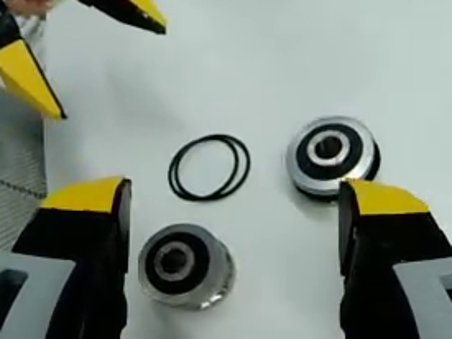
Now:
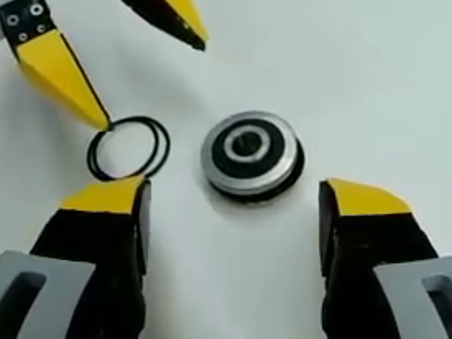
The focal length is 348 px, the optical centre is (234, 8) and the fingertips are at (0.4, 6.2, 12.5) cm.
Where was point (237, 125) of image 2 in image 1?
[317, 131]
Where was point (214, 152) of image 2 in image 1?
[298, 158]
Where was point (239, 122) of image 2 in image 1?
[318, 128]
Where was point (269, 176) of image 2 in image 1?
[351, 175]
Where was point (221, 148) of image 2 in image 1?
[304, 154]
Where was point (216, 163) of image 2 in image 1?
[301, 168]
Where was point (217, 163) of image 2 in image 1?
[303, 168]
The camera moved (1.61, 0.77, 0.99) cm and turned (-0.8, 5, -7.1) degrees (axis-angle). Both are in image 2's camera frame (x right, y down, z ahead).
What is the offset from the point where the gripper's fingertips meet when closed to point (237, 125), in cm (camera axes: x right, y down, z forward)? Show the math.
Same point in image 1: (317, 131)
Lens distortion: too large to triangulate
Depth ≈ 14.7 cm
Right of the camera ≈ 0.1 cm
Down from the camera ≈ 5.2 cm
From the fingertips = (right, down, depth) - fingertips = (0.1, 5.2, 14.7) - (0.4, 6.2, 12.5) = (-0.3, -1.0, 2.2) cm
Would the fingertips close on that exact spot? no
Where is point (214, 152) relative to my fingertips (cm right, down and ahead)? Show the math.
Same point in image 1: (298, 158)
Lens distortion: too large to triangulate
Depth ≈ 13.8 cm
Right of the camera ≈ -0.8 cm
Down from the camera ≈ 6.1 cm
From the fingertips = (right, down, depth) - fingertips = (-0.8, 6.1, 13.8) - (0.4, 6.2, 12.5) = (-1.2, -0.1, 1.3) cm
Would the fingertips close on that exact spot? maybe
